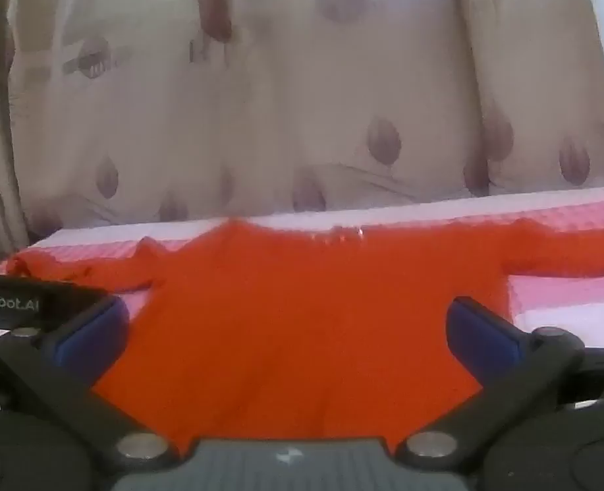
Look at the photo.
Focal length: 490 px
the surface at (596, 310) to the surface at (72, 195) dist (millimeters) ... 883
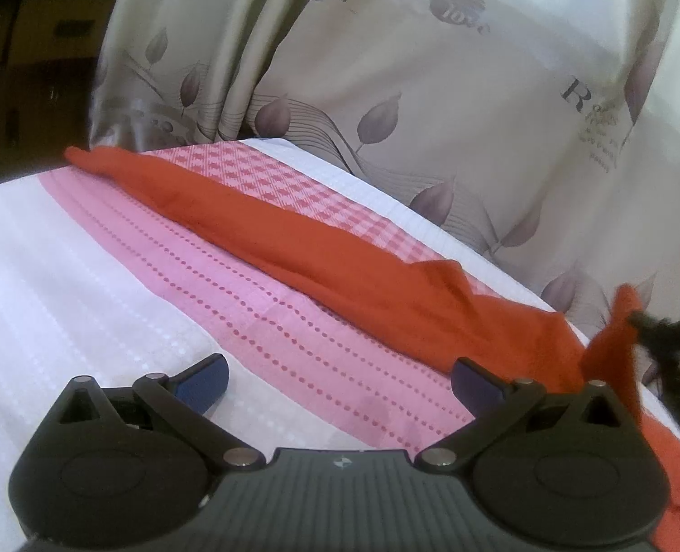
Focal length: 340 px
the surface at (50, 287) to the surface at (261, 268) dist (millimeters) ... 138
